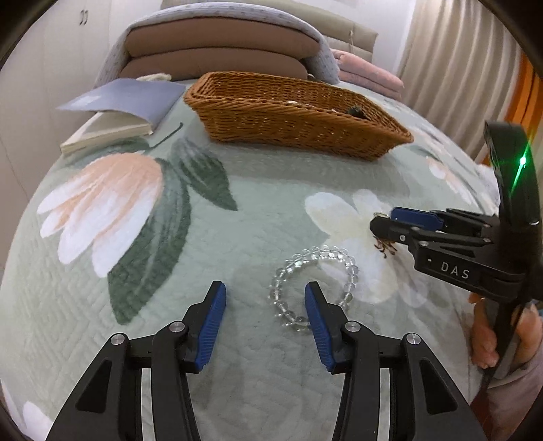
Looking through the camera, the surface at 139,373 is about 60 mm away.
In this photo, of the surface at 94,203 and the surface at 142,170, the one closer to the camera is the surface at 94,203.
Looking through the camera, the surface at 283,268 is about 138 mm away.
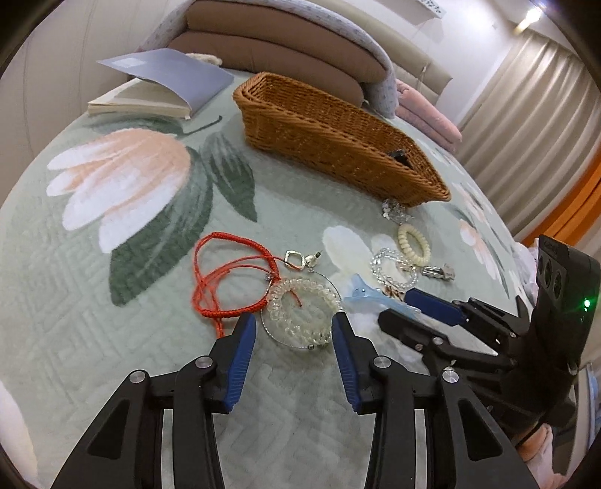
Looking through the camera, the surface at 365,227 is about 234 mm away.
In this photo, of the surface at 164,217 and the surface at 121,354, the one closer to the camera is the surface at 121,354.
Looking through the camera, the surface at 181,266 is about 134 mm away.
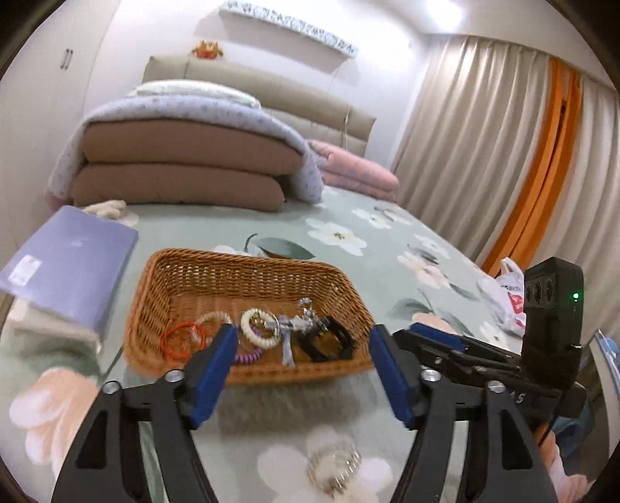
Looking through the camera, the surface at 457,412 is about 59 mm away.
In this photo, of the surface at 501,172 and the surface at 446,202, the one closer to the camera is the surface at 501,172.
Looking through the camera, the surface at 154,319 is about 227 mm away.
